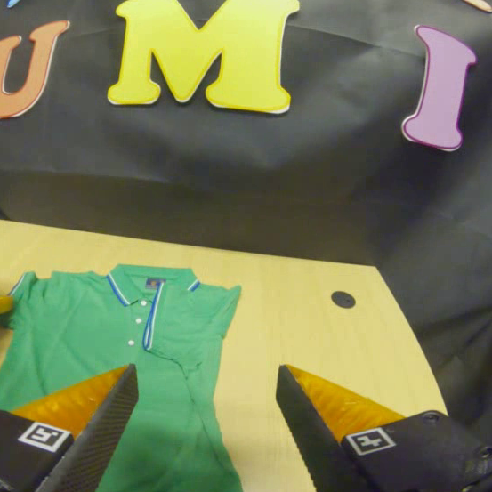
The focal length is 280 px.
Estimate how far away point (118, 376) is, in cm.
12.6
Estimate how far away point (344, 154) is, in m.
0.45
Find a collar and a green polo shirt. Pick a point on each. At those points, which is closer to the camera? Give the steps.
Collar: at (124, 277), depth ≈ 51.8 cm
Green polo shirt: at (140, 317), depth ≈ 43.9 cm
Comparison: 43.9 < 51.8
Closer to the camera: green polo shirt
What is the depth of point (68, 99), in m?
0.47
